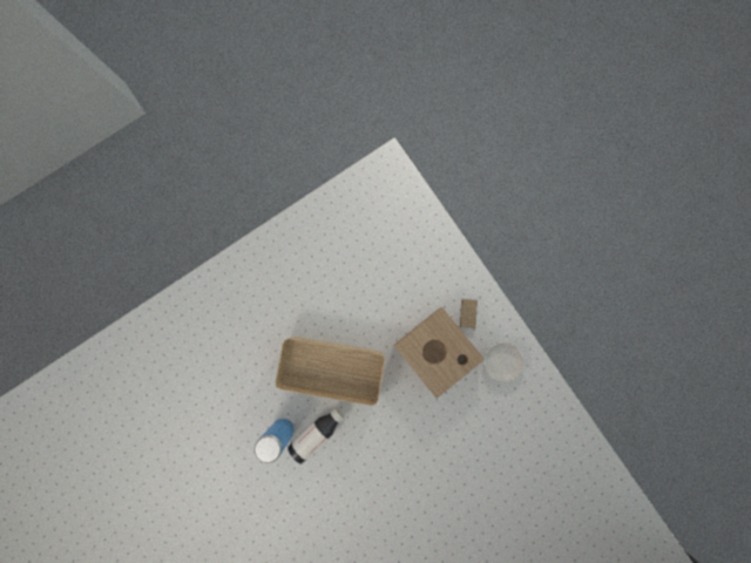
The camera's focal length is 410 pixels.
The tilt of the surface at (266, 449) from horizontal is 0 deg.
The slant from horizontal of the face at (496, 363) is 0 deg.
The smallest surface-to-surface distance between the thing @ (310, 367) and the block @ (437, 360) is 3.1 cm.
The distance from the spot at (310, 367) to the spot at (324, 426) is 13.1 cm.
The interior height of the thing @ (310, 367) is 6.2 cm.
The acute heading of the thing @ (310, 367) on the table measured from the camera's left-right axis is 10 deg.
